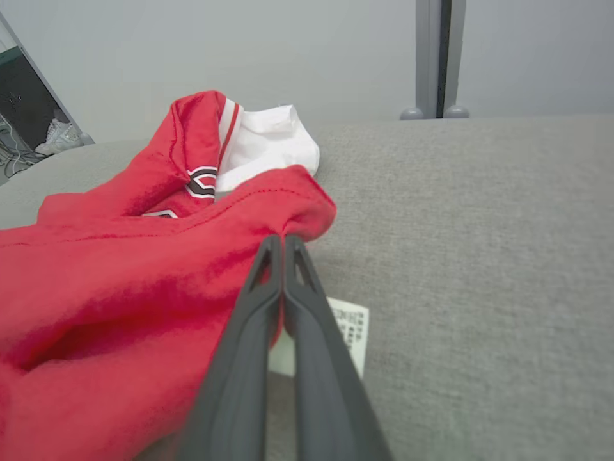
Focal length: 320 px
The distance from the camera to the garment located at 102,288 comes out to 119 mm.
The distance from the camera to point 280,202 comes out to 116 mm.
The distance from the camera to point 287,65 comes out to 561 mm.
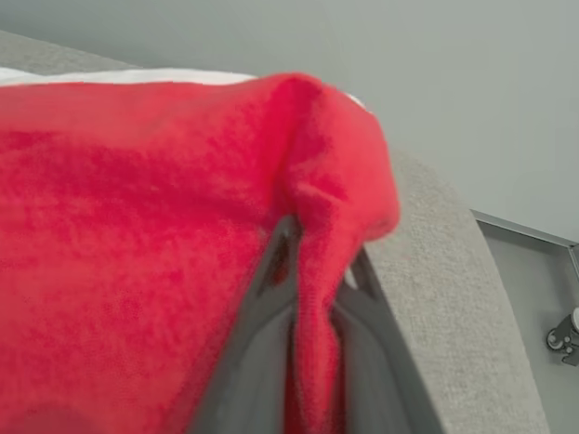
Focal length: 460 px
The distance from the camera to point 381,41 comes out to 452 mm.
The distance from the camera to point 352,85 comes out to 503 mm.
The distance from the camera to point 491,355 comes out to 211 mm.
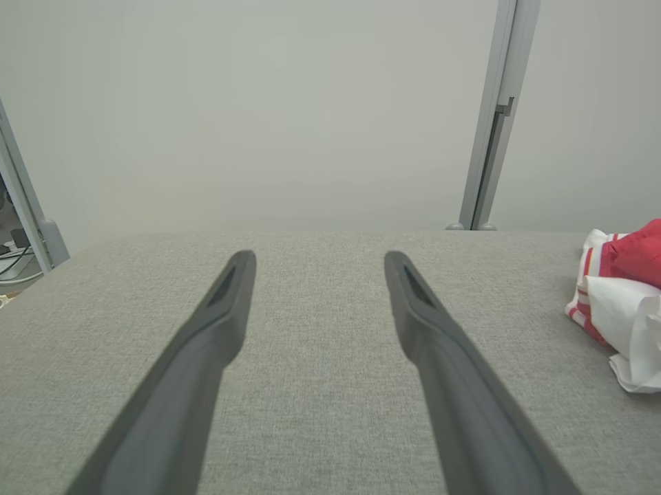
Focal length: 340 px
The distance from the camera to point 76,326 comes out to 285 mm.
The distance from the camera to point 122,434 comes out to 56 mm.
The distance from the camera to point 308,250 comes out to 394 mm.
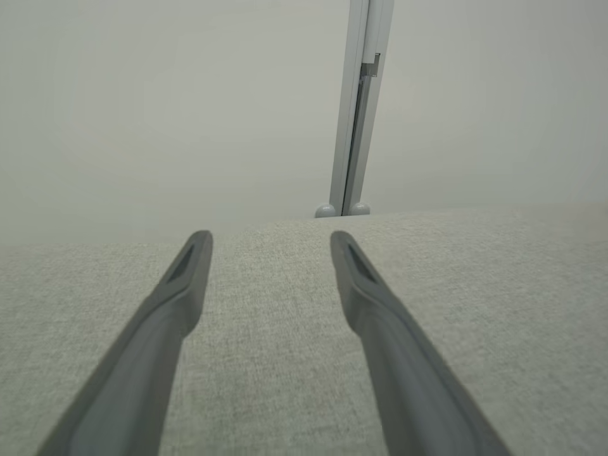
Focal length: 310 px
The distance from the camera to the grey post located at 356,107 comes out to 535 mm.
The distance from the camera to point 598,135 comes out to 666 mm.
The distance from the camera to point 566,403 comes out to 123 mm.
